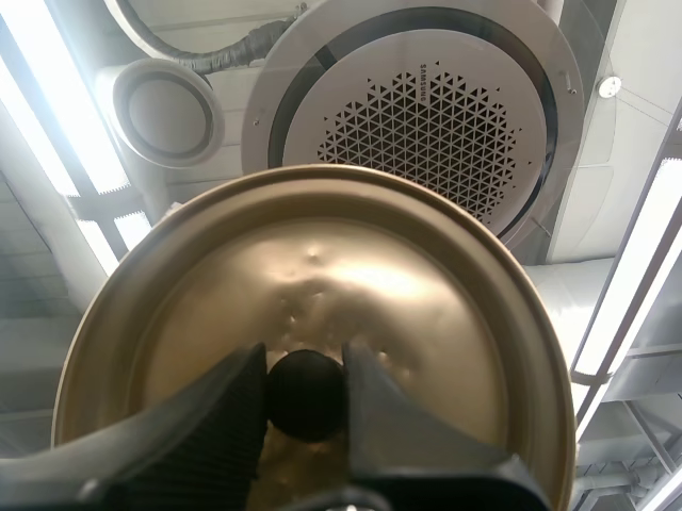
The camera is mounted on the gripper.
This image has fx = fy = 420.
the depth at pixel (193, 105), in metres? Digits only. 1.110
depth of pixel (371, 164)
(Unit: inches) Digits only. 44.0
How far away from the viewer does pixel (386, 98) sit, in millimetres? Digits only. 1016
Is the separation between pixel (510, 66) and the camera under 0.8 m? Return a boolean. false
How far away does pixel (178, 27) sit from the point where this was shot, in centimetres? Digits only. 167.3
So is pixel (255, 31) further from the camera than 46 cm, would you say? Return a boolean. true
